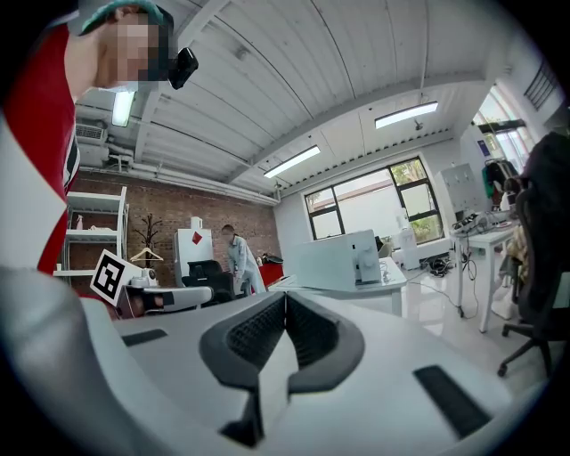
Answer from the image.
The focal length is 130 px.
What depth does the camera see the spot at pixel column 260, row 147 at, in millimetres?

around 2270 millimetres

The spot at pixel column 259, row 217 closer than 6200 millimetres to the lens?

yes

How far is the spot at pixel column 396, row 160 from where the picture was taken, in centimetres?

around 273.2 centimetres

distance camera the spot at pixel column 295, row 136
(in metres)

around 1.965 metres

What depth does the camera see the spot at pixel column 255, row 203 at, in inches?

around 155.4 inches

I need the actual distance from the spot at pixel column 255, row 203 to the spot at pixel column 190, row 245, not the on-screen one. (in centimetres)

around 248.7 centimetres

